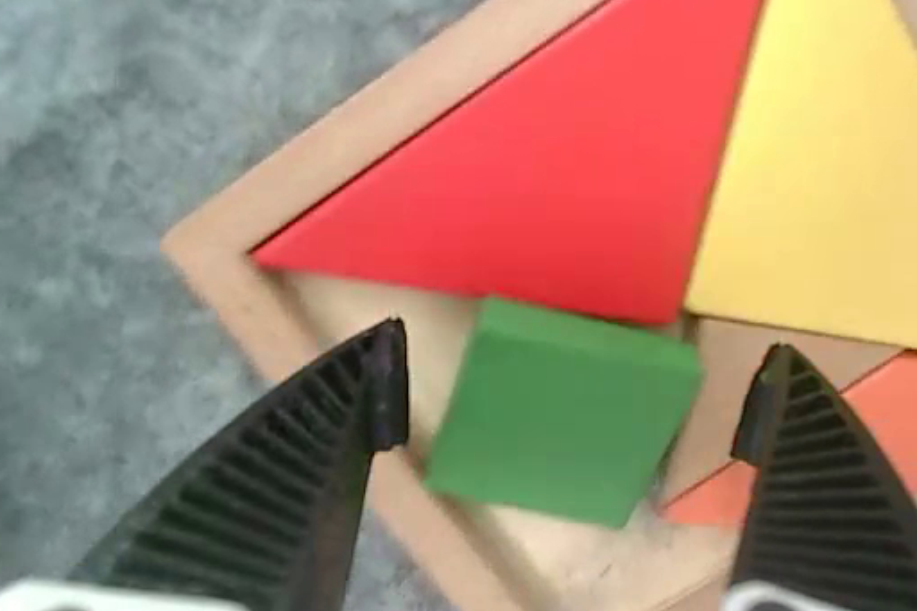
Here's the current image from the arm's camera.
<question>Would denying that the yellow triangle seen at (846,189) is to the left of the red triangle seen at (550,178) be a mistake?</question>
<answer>No</answer>
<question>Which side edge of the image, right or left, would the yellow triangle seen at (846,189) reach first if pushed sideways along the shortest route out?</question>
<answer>Right</answer>
